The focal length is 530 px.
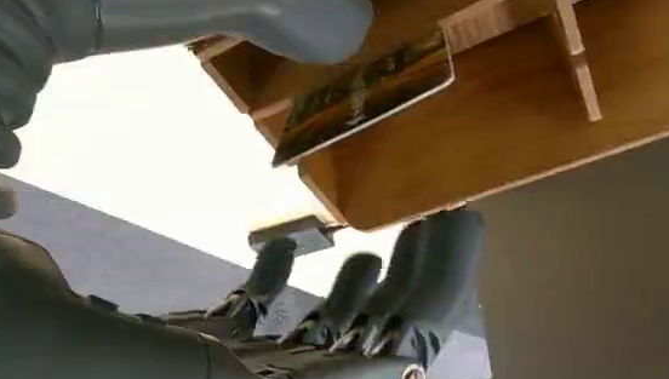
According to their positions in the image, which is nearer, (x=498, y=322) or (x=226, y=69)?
(x=226, y=69)

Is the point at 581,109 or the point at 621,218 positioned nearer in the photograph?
the point at 581,109

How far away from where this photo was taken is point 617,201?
30.8 centimetres

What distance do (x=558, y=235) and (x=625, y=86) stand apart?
0.160 meters

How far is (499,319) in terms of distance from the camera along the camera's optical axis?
0.987ft

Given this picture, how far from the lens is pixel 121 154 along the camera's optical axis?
369 mm

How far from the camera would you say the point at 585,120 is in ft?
0.579

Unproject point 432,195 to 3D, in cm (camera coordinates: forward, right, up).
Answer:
(19.5, 3.7, -0.2)

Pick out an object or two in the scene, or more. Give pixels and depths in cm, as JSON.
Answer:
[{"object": "tilted card", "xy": [367, 90], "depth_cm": 15.3}, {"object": "box", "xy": [634, 74], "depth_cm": 17.5}]

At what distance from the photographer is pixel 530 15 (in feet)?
0.670

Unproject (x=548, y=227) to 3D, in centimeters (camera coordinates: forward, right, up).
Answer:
(32.4, 13.6, -2.4)

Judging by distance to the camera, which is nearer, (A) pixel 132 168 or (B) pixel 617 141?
(B) pixel 617 141

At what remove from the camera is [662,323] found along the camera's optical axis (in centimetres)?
24.9

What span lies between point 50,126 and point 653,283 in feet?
1.181

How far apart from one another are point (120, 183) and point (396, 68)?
0.998 ft

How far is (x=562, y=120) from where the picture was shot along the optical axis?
0.594 feet

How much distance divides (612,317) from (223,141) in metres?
0.268

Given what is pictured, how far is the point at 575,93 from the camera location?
183 mm
